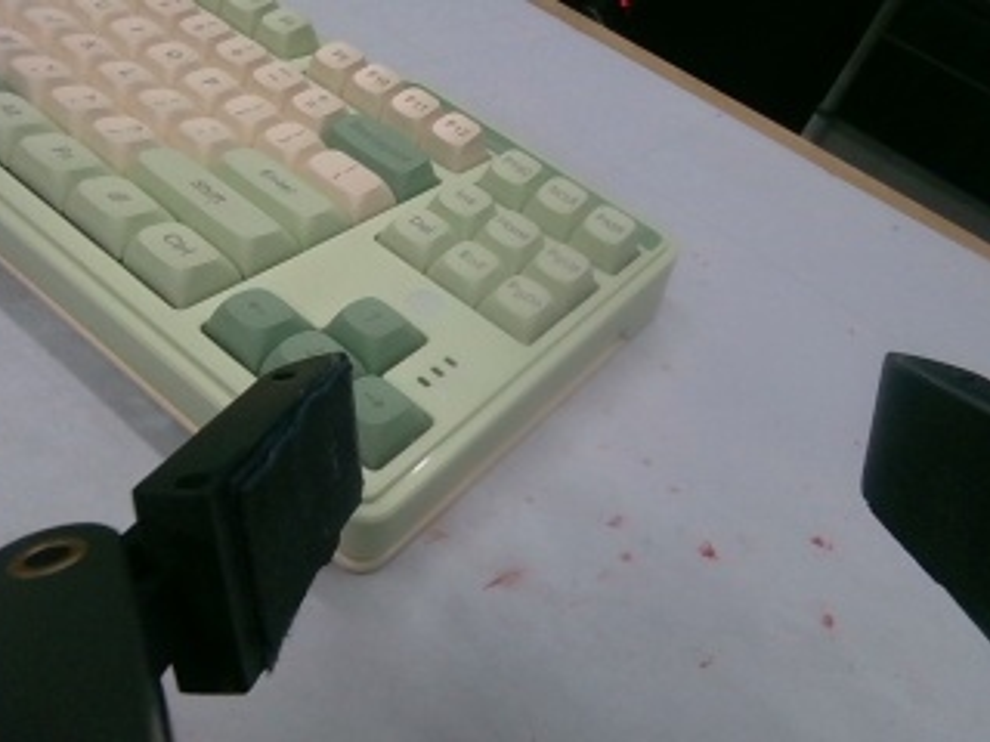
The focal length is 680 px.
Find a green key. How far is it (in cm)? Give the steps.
Position in the image: (369, 329)
Edges: (349, 307), (401, 359)
Span in pixels = sqrt((401 - 349)^2 + (359 - 307)^2) = 74 px
Physical span ≈ 1.8 cm
Distance from the camera = focal length * physical span / span in pixels = 680 * 1.8 / 74 = 16.5 cm
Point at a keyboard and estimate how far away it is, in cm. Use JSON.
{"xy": [252, 205], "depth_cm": 18.4}
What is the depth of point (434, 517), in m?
0.17
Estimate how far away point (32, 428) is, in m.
0.15
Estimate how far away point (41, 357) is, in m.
0.17
